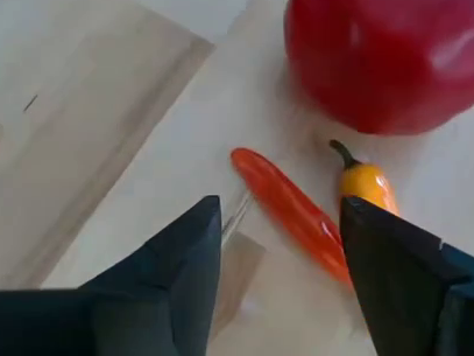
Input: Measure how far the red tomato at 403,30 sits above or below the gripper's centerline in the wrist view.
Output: It's 5.0 centimeters up.
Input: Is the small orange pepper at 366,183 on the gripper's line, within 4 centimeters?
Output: yes
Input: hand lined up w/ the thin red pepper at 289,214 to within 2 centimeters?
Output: yes
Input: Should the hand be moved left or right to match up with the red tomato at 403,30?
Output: It's right for the red tomato at 403,30.
